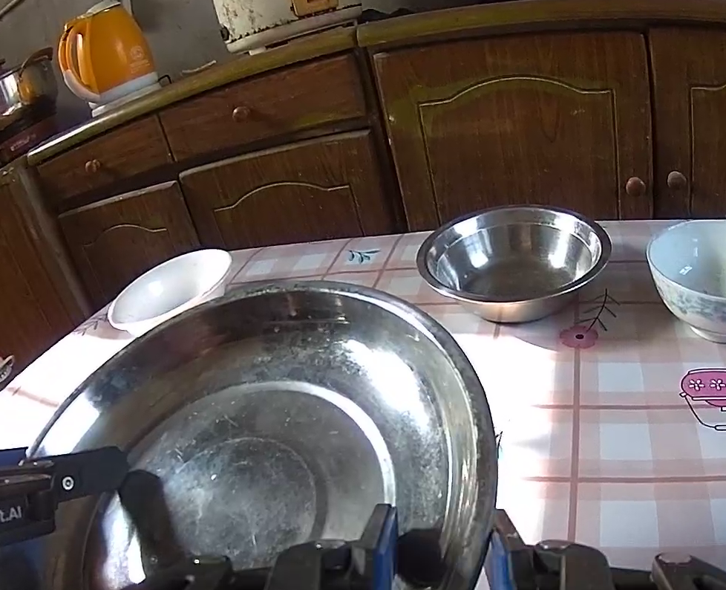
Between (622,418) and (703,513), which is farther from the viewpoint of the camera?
(622,418)

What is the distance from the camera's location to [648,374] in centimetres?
37.1

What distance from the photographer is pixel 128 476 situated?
206mm

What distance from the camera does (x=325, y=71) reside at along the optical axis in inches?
30.79

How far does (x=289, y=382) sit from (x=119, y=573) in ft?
0.334

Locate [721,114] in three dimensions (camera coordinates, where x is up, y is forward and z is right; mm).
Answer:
(268, 608, 467)

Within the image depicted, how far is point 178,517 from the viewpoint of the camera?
19.2 centimetres

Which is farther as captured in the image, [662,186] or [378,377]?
[662,186]

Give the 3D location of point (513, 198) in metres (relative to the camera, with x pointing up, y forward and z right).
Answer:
(0.145, 0.783, 0.215)

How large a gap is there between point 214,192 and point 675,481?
86.3 centimetres

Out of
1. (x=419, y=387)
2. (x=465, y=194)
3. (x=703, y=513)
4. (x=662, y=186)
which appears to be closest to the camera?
(x=419, y=387)

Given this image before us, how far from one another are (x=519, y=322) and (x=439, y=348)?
0.999ft

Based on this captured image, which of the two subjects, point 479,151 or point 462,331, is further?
point 479,151

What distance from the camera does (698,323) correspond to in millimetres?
356

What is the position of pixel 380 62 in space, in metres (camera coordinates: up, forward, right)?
(0.335, 0.747, 0.017)

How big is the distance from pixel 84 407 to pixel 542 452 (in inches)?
10.75

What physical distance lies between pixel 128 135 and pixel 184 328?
857 millimetres

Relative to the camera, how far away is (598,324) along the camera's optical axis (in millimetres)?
438

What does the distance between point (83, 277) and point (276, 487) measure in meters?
1.178

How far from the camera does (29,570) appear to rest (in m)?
0.159

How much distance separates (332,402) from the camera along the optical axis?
0.669ft

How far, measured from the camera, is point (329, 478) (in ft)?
0.600

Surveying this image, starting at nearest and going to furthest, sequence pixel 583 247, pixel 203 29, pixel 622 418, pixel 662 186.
pixel 622 418
pixel 583 247
pixel 662 186
pixel 203 29
